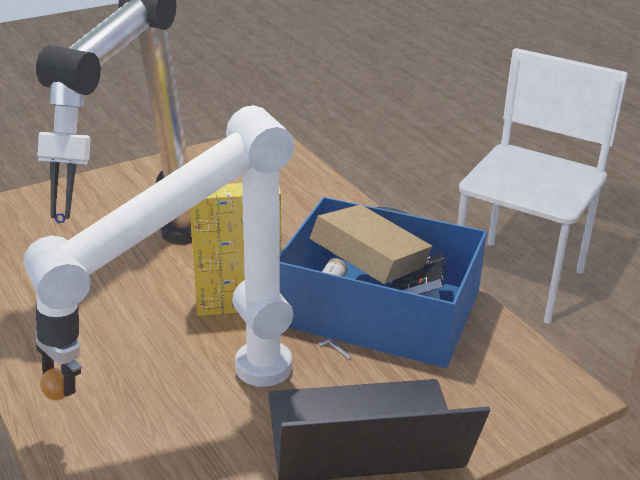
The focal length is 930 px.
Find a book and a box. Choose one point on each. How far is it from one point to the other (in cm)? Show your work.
Book: pixel (424, 276), depth ≈ 204.7 cm
Box: pixel (370, 243), depth ≈ 197.3 cm
Offset in the image plane ≈ 14.3 cm
Depth offset = 204.7 - 197.3 = 7.4 cm
Total distance = √(offset in the image plane² + depth offset²) = √(14.3² + 7.4²) = 16.1 cm
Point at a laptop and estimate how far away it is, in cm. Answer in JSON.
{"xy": [372, 434], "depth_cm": 158.3}
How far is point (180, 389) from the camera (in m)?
1.90
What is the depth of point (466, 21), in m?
6.12
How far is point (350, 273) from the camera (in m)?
2.25
